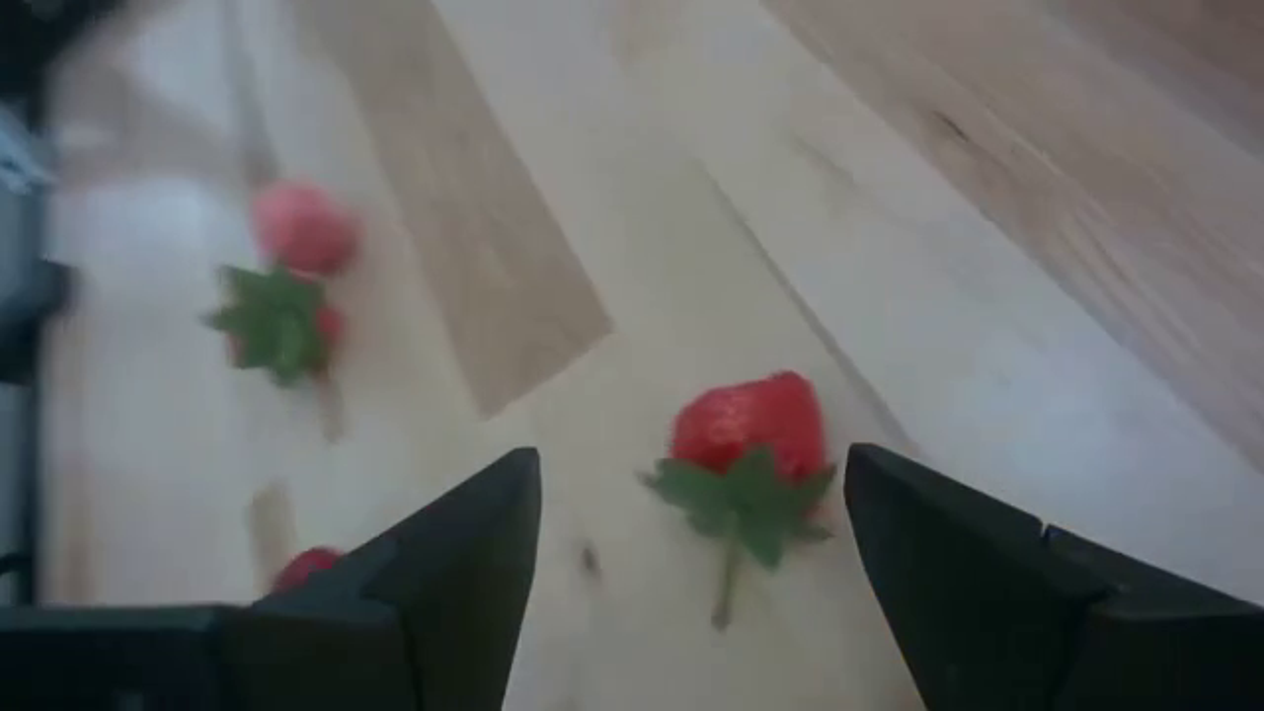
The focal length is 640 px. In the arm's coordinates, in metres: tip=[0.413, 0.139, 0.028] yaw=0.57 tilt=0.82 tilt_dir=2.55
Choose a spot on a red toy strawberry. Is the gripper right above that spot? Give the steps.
Red toy strawberry: pixel (743, 474)
Spot straight below the gripper: (717, 481)
Error right in the image: about 0.006 m
Error up in the image: about 0.001 m
Image right, in the arm's axes = (cos(yaw), sin(yaw)) = (cos(0.57), sin(0.57)) = (0.842, 0.540)
Image up, in the arm's axes = (-sin(yaw), cos(yaw)) = (-0.540, 0.842)
Move = error right * image right + error up * image up = 0.006 * (0.842, 0.540) + 0.001 * (-0.540, 0.842) = (0.005, 0.004) m
New position = tip + move = (0.413, 0.139) + (0.005, 0.004) = (0.418, 0.143) m
Distance to move = sqrt(0.005^2 + 0.004^2) = 0.006 m
Lined up (within 0.02 m)? 0.006 < 0.02, so yes
